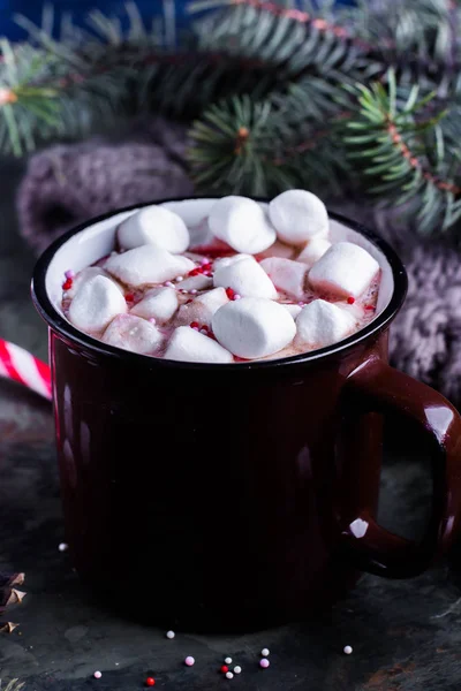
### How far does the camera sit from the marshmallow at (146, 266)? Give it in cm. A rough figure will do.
~35 centimeters

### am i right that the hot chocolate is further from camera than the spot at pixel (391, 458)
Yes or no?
no

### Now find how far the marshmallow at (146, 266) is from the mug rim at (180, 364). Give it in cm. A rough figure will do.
~5 centimeters

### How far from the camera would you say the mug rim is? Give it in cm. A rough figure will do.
~31 centimeters

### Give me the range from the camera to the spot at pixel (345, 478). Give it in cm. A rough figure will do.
~34 centimeters

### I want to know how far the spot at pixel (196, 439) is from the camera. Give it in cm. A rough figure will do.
~32 centimeters

